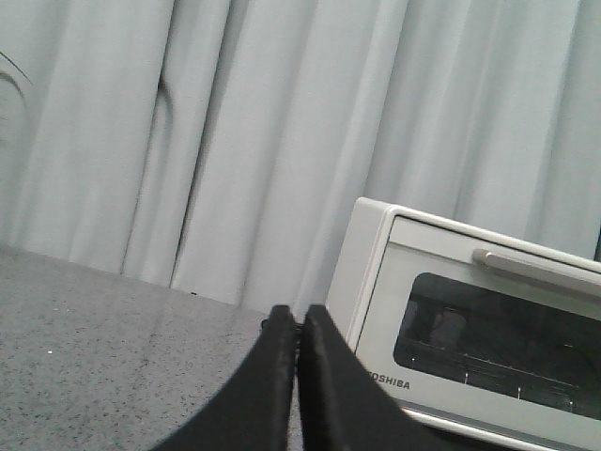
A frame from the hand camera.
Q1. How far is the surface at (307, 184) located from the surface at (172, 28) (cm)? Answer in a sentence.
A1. From the surface at (307, 184) to the surface at (172, 28) it is 28.7 cm.

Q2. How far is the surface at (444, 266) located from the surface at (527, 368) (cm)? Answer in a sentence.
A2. From the surface at (444, 266) to the surface at (527, 368) it is 12.3 cm.

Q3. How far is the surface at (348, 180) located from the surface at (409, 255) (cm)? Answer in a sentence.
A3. From the surface at (348, 180) to the surface at (409, 255) it is 27.4 cm.

